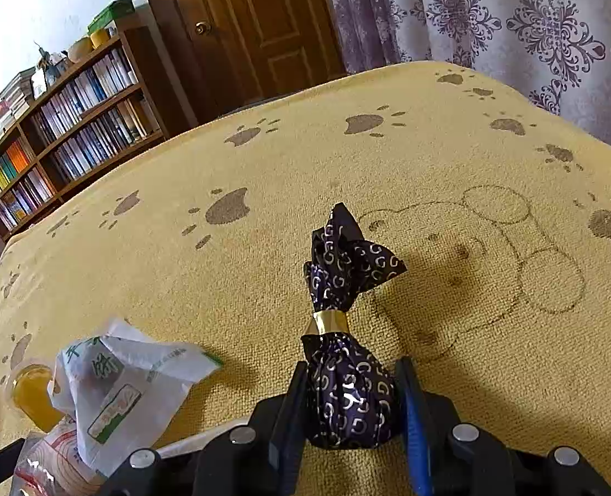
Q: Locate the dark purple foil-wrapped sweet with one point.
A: [348, 400]
